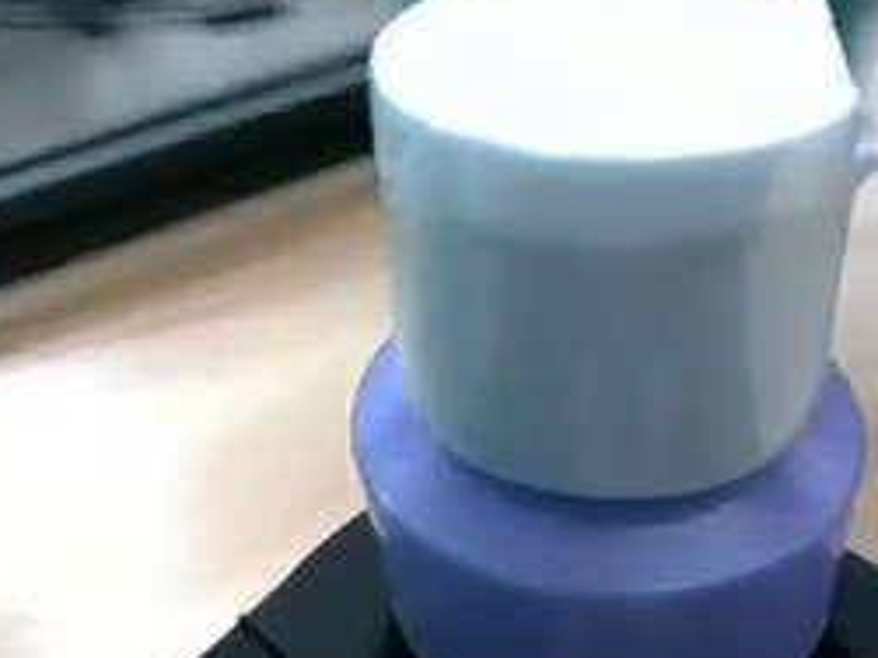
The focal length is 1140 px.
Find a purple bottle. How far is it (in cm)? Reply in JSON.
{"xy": [617, 519], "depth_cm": 6.2}
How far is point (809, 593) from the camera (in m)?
0.067
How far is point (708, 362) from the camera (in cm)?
5.6
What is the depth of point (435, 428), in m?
0.065
